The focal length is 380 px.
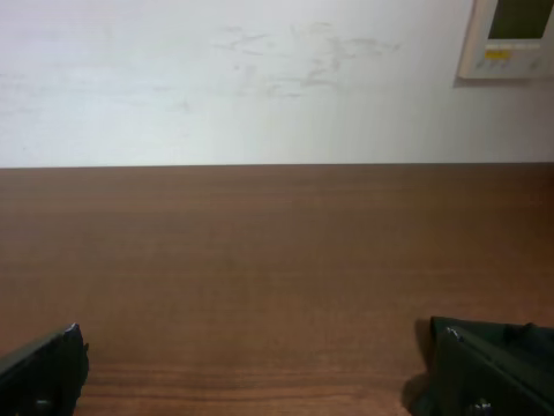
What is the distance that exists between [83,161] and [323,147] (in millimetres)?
398

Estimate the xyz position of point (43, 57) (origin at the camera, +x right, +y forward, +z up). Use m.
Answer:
(-0.336, 0.519, 0.217)

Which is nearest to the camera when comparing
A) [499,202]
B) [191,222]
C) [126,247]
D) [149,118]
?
[126,247]

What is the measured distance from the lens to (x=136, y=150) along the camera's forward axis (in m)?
0.602

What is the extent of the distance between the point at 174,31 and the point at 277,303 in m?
0.405

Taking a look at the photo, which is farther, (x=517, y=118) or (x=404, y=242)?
(x=517, y=118)

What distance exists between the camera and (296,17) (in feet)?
1.727

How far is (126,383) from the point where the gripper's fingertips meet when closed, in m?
0.227

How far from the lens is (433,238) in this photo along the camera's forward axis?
0.454 m

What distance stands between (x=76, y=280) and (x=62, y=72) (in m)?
0.337

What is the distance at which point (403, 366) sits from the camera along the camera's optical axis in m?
0.294

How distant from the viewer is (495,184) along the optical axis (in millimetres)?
588

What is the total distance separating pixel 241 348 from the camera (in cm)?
30.4

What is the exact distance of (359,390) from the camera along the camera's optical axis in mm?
275

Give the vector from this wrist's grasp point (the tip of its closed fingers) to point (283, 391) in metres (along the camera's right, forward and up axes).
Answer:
(0.009, 0.177, -0.098)

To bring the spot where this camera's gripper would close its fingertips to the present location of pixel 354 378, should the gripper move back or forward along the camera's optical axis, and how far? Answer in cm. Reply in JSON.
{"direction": "forward", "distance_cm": 18.9}

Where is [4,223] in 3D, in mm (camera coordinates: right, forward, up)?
(-345, 454, -20)

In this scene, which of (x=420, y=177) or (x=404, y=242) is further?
(x=420, y=177)

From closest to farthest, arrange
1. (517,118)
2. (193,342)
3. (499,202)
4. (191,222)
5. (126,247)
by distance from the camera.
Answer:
(193,342) → (126,247) → (191,222) → (499,202) → (517,118)

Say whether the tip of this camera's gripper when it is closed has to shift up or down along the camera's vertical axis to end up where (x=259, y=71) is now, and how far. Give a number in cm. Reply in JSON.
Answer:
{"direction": "up", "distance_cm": 23.9}

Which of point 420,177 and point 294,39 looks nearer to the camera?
point 294,39

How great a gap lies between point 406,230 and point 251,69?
0.319 metres

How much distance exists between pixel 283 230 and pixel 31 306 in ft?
0.896

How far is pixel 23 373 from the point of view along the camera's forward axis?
68 millimetres

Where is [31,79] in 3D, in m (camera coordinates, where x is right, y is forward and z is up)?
(-0.362, 0.532, 0.190)

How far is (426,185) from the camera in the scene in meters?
0.578

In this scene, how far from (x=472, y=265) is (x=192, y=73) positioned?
449mm
